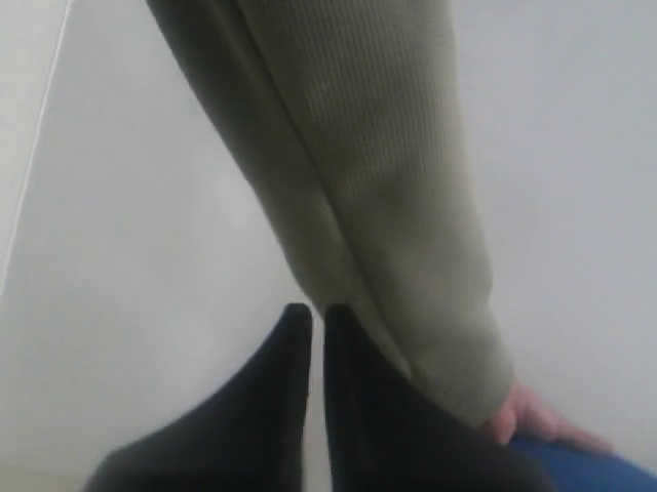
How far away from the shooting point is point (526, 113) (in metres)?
0.646

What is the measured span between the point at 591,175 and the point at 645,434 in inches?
13.29

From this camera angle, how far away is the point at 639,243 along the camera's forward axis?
647mm

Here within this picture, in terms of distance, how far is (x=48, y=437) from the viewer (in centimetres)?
65.8

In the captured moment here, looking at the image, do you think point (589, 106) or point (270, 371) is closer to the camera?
point (270, 371)

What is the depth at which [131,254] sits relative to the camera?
63.5 centimetres

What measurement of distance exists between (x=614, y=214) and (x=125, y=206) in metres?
0.615

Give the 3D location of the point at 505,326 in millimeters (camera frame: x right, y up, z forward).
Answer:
(232, -134, 659)

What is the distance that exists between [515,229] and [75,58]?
585 millimetres

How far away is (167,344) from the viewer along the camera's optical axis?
640 mm

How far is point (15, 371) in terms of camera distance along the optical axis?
2.148 feet

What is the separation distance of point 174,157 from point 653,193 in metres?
0.602

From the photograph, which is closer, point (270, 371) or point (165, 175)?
point (270, 371)

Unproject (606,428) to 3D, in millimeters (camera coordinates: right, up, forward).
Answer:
(358, -264, 653)

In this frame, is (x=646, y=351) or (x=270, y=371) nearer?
(x=270, y=371)

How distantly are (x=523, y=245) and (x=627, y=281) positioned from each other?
0.137 m

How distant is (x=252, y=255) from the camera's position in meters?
0.629

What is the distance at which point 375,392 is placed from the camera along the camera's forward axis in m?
0.078

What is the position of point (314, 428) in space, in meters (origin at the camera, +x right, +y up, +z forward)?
(-0.016, -0.274, 0.676)

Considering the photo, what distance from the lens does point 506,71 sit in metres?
0.646
